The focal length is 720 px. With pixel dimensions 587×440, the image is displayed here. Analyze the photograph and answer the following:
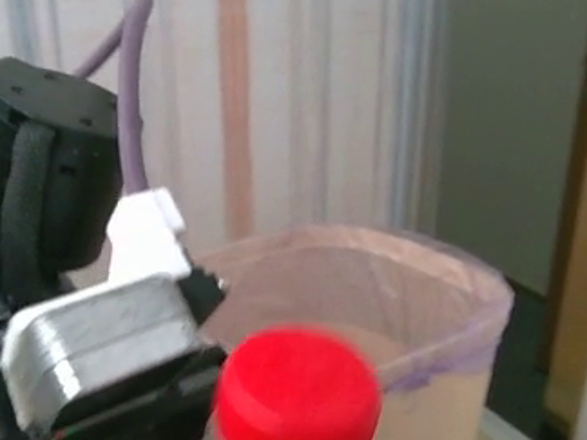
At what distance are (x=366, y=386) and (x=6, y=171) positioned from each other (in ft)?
0.551

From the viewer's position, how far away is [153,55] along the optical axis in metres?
0.772

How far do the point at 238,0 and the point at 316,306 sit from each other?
343mm

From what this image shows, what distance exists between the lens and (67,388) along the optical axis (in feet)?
0.545

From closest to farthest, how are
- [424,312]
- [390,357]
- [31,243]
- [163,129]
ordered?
[31,243], [424,312], [390,357], [163,129]

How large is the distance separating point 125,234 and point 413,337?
0.530 meters

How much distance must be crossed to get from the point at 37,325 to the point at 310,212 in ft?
2.484

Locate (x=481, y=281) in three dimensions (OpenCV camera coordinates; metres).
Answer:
(0.151, 0.052, 0.598)

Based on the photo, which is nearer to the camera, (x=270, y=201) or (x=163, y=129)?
(x=163, y=129)

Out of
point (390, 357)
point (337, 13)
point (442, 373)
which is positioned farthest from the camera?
point (337, 13)

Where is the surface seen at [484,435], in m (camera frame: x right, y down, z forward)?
(0.235, 0.267, 0.888)

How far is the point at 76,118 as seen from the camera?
0.250 m

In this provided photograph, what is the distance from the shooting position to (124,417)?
0.211 m

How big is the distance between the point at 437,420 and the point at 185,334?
1.325ft

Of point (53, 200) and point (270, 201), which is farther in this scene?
point (270, 201)

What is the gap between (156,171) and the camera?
0.810 m

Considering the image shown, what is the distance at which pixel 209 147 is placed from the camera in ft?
2.736

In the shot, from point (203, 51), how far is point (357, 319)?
33.6 centimetres

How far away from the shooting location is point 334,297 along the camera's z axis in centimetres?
74.2

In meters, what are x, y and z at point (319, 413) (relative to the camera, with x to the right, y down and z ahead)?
(0.005, 0.036, 0.132)

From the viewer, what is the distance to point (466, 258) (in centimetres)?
64.1

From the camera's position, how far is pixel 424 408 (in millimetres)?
525

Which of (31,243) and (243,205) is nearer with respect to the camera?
(31,243)
